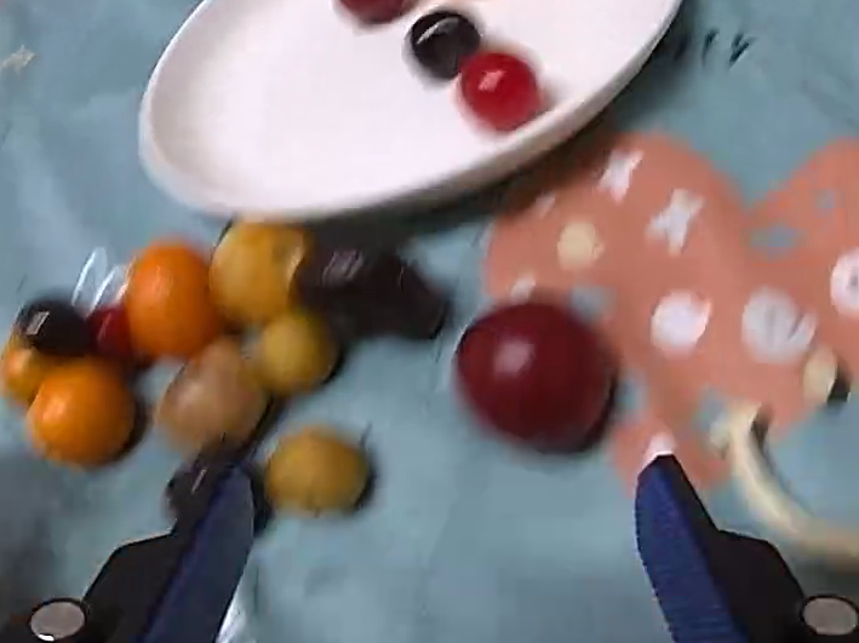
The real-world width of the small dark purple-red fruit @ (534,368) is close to 1.7 in.
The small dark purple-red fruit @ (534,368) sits 7.3 in from the camera.
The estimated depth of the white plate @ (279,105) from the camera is 13.4 in.
